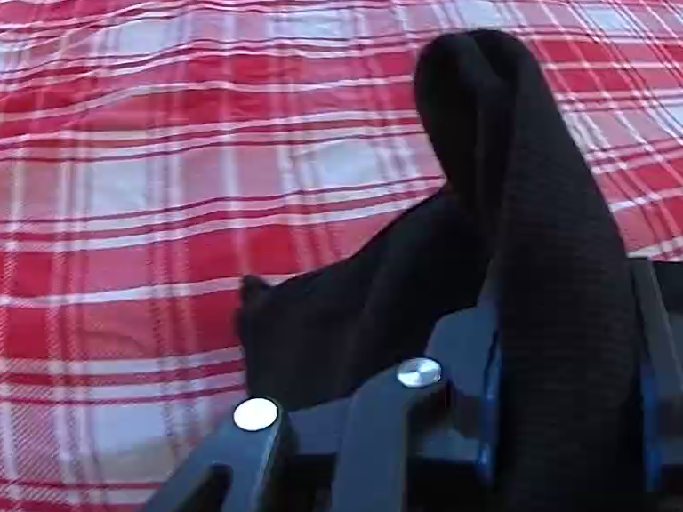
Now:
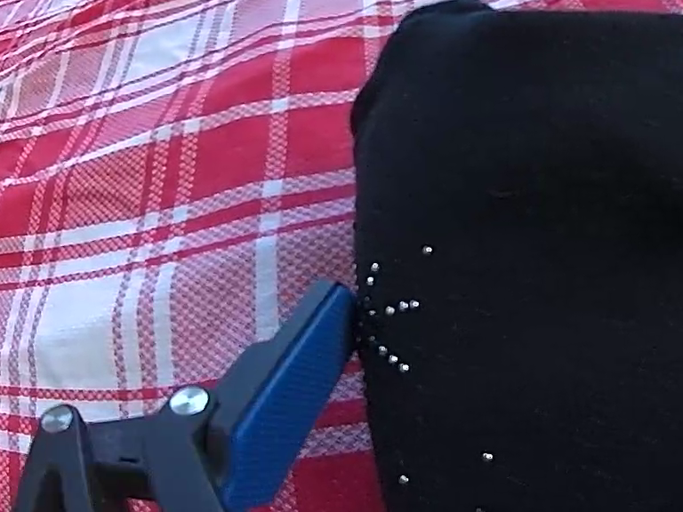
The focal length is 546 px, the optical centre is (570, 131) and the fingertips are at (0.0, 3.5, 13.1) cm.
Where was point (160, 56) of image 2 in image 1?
[119, 196]
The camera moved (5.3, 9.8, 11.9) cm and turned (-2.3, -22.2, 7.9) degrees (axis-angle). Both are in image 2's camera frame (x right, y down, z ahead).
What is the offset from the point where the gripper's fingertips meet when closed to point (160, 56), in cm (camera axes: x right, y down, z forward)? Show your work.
In image 1: (119, 196)
Lens distortion: too large to triangulate
Estimated depth ~ 22.0 cm
Right of the camera ~ -21.0 cm
Down from the camera ~ -3.8 cm
Offset = (right, down, depth) - fingertips = (-21.0, -3.8, 22.0) - (0.0, 3.5, 13.1) = (-21.0, -7.3, 8.9) cm
Would the fingertips close on that exact spot? no
